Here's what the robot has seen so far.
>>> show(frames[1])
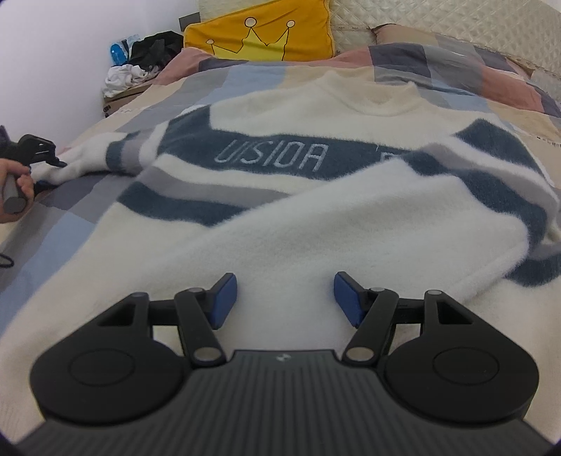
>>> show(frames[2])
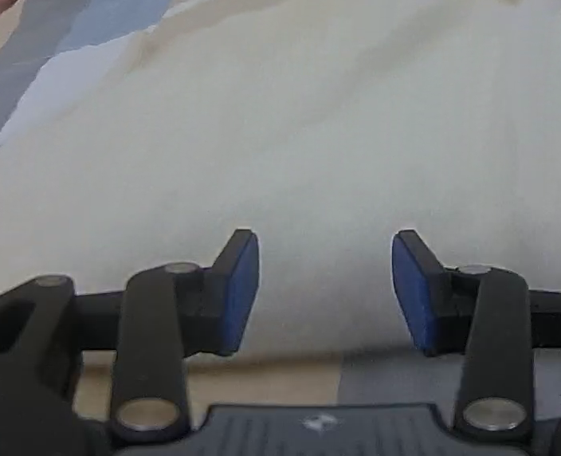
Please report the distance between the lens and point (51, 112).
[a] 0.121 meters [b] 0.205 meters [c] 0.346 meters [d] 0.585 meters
[d] 0.585 meters
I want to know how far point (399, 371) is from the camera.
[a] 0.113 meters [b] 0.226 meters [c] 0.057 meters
[b] 0.226 meters
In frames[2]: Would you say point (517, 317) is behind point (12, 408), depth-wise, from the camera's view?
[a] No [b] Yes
[b] Yes
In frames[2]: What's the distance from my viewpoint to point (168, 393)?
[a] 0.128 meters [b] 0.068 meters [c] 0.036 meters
[b] 0.068 meters
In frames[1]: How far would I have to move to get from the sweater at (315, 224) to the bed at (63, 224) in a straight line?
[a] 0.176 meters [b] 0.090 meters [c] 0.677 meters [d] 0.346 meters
[d] 0.346 meters
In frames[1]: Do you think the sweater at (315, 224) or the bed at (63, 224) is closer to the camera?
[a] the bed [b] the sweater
[b] the sweater
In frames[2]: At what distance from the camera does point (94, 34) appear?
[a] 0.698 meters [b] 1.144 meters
[a] 0.698 meters
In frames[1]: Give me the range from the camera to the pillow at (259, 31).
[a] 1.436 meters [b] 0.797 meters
[b] 0.797 meters
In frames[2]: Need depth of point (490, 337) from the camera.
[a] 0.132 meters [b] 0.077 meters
[b] 0.077 meters
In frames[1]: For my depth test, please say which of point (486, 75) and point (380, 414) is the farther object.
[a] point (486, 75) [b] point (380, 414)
[a] point (486, 75)
